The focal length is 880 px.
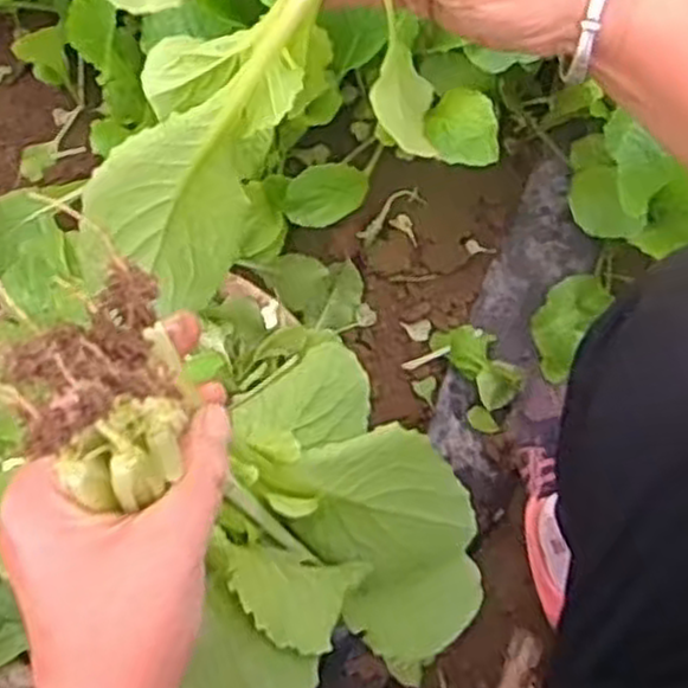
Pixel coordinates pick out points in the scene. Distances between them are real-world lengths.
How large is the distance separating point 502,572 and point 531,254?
0.298m

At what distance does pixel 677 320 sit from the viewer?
0.443 metres

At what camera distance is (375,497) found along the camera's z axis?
46.1 cm

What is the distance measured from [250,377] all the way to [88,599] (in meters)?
0.457

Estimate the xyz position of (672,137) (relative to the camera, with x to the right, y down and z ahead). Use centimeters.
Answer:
(14.2, -9.0, 37.8)

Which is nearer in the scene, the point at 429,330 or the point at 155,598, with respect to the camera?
the point at 155,598

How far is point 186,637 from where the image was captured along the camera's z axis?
11.96 inches

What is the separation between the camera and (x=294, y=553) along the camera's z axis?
16.45 inches

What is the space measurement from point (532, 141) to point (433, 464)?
1.745ft

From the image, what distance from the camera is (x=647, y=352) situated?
46.0cm

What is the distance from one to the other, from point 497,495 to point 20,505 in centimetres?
58.1

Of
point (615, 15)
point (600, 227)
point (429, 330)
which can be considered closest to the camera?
point (615, 15)

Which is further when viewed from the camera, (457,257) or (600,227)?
(457,257)

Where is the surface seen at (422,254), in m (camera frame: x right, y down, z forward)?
(0.079, -0.092, 0.888)

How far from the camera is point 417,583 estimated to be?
48.5 centimetres

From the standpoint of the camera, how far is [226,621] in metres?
0.384

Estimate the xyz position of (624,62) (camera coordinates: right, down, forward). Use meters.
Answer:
(0.117, -0.118, 0.359)

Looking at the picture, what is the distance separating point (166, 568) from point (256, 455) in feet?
0.272

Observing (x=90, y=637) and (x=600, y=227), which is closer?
(x=90, y=637)

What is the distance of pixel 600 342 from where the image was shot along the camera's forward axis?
487mm

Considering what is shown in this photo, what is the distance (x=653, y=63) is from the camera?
0.353 metres

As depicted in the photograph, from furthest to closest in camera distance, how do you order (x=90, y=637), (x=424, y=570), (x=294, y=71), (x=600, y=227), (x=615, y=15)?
1. (x=600, y=227)
2. (x=424, y=570)
3. (x=294, y=71)
4. (x=615, y=15)
5. (x=90, y=637)

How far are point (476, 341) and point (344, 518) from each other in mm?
424
